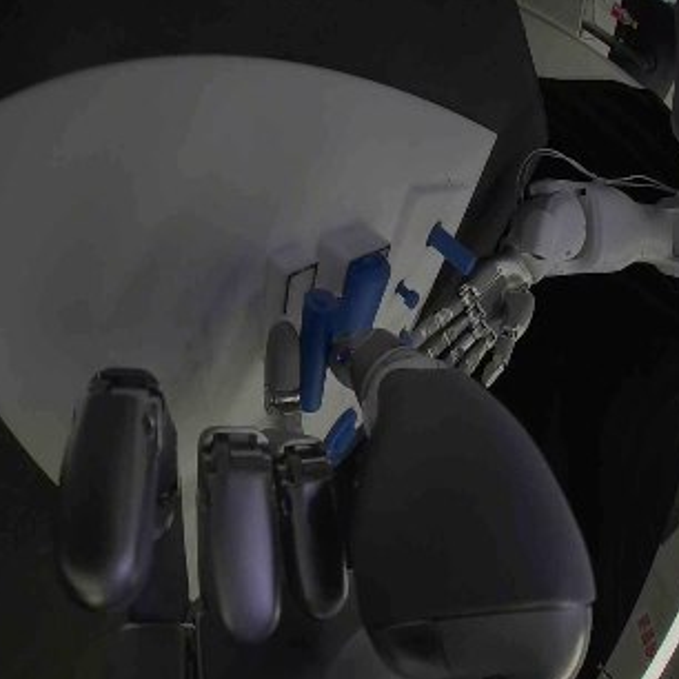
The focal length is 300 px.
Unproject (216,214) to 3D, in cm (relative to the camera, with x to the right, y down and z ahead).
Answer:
(-4.0, -3.4, 9.1)

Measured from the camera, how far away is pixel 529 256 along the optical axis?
0.343m

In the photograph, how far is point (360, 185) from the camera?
0.465 ft

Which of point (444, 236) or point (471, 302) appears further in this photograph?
point (471, 302)

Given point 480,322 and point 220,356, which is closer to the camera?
point 220,356

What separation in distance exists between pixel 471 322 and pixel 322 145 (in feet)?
1.026

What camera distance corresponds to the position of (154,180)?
69 millimetres

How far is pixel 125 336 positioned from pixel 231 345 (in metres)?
0.051

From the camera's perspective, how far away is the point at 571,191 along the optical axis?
33.0 centimetres

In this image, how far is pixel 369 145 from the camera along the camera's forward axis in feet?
0.427

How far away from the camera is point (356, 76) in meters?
0.103

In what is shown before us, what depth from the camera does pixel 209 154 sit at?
7.9cm

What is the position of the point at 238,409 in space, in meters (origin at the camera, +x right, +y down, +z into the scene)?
(-0.056, 0.030, 0.159)

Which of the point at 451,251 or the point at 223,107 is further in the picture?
the point at 451,251

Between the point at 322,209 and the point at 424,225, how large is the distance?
0.389ft

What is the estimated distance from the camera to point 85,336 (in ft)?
0.232

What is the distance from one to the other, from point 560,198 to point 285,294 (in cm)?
39.8
